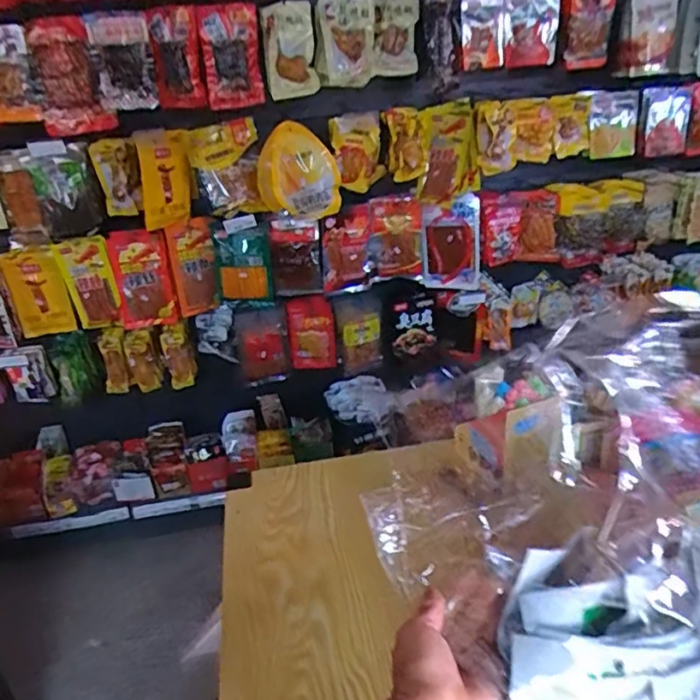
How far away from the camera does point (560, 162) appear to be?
1887 mm

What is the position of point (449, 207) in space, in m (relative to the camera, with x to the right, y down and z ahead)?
(0.307, -0.439, 1.810)

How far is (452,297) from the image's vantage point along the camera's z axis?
6.492ft

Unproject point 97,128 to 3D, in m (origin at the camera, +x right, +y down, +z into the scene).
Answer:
(-0.670, -0.588, 1.560)

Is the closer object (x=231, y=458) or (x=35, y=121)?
(x=35, y=121)

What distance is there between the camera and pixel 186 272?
176.8cm

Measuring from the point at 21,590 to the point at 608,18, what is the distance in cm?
238.0

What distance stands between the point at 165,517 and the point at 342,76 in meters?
1.483

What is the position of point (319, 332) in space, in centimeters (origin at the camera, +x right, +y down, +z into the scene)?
(-10.2, -5.9, 196.6)

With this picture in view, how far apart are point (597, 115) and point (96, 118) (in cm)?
146.0

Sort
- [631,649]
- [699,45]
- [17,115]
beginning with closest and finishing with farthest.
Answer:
[631,649] < [17,115] < [699,45]

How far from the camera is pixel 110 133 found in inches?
63.44

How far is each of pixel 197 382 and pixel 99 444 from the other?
0.390 meters

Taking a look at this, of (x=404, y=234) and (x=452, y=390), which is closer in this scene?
(x=404, y=234)

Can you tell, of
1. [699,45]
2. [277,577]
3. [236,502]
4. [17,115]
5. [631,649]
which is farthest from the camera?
[699,45]

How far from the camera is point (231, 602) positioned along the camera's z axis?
0.771 m

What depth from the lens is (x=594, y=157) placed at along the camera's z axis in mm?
1892

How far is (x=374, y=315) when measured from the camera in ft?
6.438

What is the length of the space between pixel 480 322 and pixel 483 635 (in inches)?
64.49

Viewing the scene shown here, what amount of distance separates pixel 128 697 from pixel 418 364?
1311mm

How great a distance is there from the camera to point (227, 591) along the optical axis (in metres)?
0.783

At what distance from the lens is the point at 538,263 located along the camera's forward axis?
78.24 inches

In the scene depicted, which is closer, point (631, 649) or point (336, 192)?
point (631, 649)
